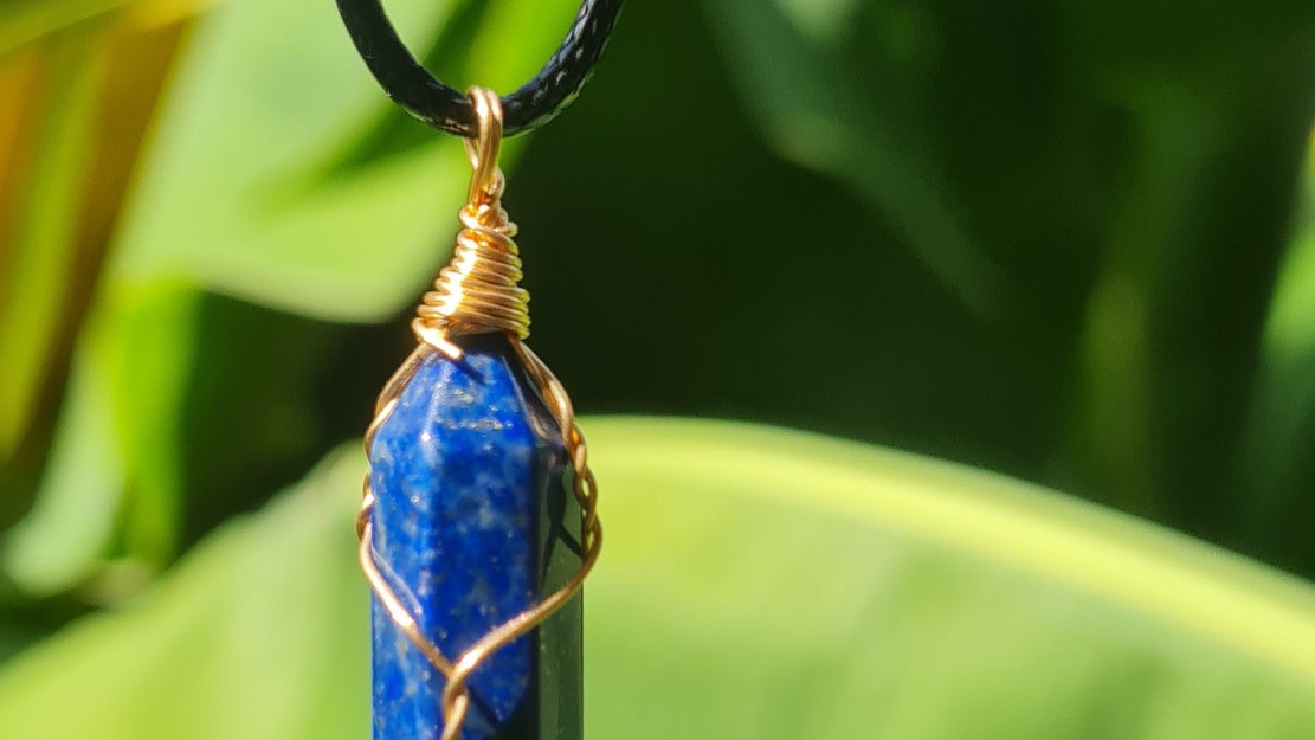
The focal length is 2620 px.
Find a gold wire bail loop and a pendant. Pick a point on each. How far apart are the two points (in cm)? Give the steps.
Gold wire bail loop: pixel (477, 252), depth ≈ 12.3 cm
Pendant: pixel (476, 649), depth ≈ 12.0 cm
Difference in the image plane ≈ 1.9 cm
Depth difference = 12.3 - 12.0 = 0.3 cm
Distance = sqrt(difference in the image plane^2 + depth difference^2) = sqrt(1.9^2 + 0.3^2) = 1.9 cm
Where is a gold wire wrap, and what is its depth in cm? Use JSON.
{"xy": [434, 321], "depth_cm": 12.3}
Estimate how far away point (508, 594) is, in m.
0.120
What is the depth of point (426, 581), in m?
0.121
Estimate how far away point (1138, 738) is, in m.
0.140
